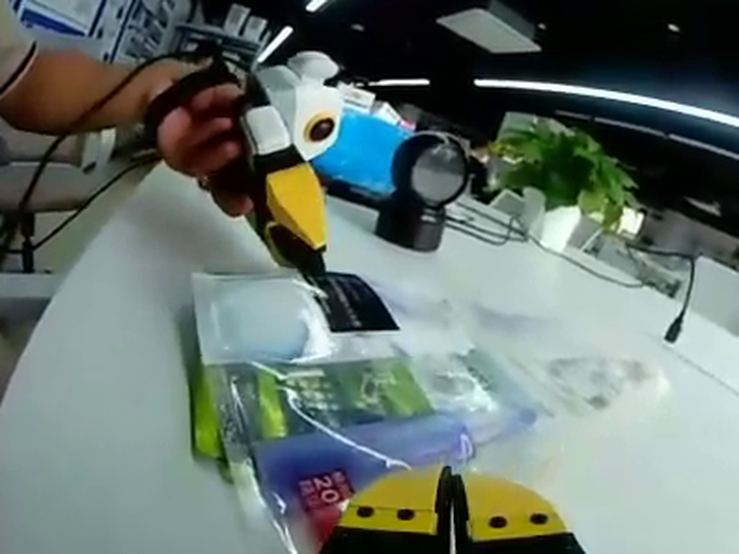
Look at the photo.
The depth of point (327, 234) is 412 mm.
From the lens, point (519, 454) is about 151 mm away.
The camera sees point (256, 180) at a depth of 221 mm.
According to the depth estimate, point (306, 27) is 5314 mm from the camera.
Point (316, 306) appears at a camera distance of 193 mm.
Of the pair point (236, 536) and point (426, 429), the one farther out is point (426, 429).
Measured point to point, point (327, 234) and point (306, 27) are 6328 mm apart.
